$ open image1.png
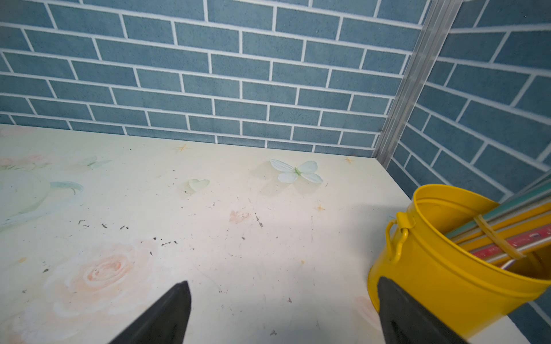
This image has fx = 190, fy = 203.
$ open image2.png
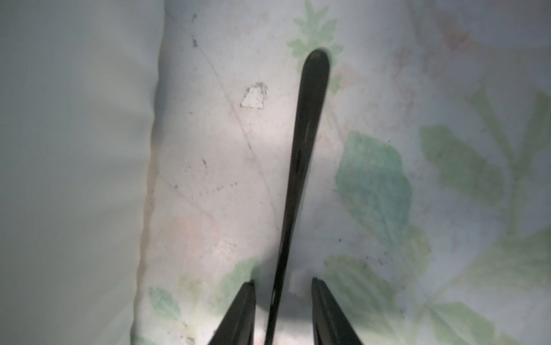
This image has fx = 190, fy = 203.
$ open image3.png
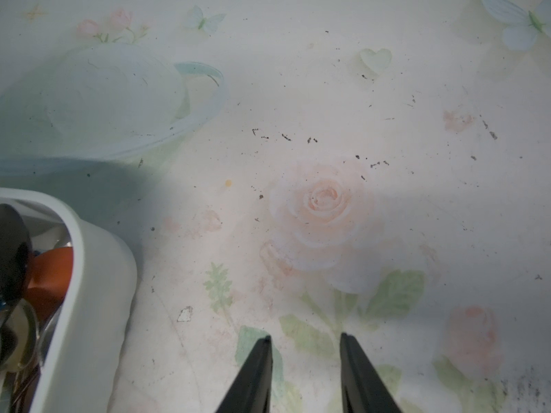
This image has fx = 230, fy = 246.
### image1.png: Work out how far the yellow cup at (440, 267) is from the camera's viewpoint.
14.4 cm.

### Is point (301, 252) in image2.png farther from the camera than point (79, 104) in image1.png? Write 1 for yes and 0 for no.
0

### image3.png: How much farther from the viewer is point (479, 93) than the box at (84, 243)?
8.0 cm.

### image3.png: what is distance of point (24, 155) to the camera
25.0 cm.

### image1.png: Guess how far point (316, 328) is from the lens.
18.4 cm.

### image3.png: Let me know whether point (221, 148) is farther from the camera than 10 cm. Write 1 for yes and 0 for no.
1

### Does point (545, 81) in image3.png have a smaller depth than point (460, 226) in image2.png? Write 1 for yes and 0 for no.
0

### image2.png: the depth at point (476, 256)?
8.8 cm.

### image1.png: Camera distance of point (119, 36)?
38.1 cm.

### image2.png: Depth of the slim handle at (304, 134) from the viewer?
8.5 cm.

